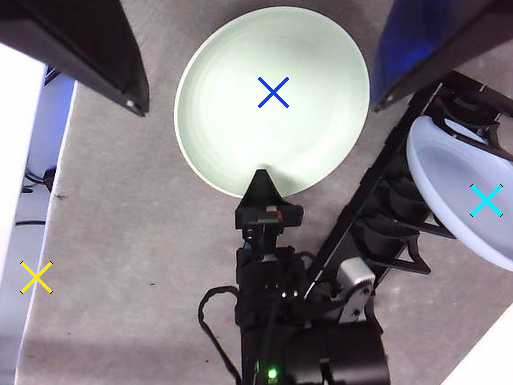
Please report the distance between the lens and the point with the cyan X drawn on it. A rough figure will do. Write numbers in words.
Forty-six centimetres
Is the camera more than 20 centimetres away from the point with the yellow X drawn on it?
Yes
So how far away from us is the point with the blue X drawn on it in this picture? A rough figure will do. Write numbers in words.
Forty-two centimetres
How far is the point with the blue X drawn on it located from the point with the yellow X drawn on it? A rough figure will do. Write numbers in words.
Thirty-four centimetres
